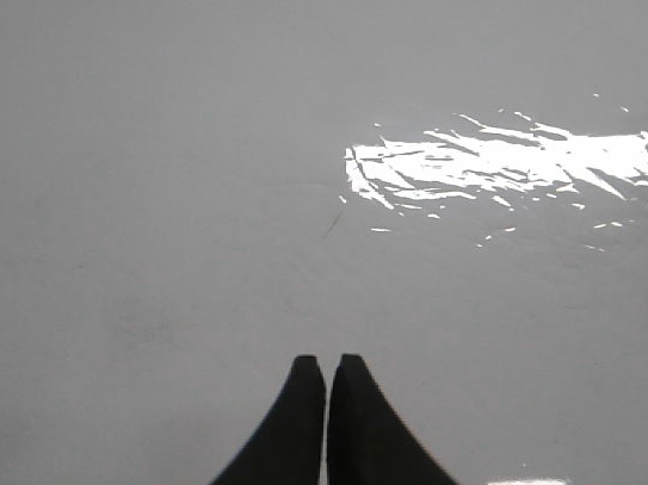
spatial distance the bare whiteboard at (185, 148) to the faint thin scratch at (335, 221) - 86 mm
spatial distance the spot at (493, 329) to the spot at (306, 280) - 88 mm
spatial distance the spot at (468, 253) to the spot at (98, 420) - 181 mm
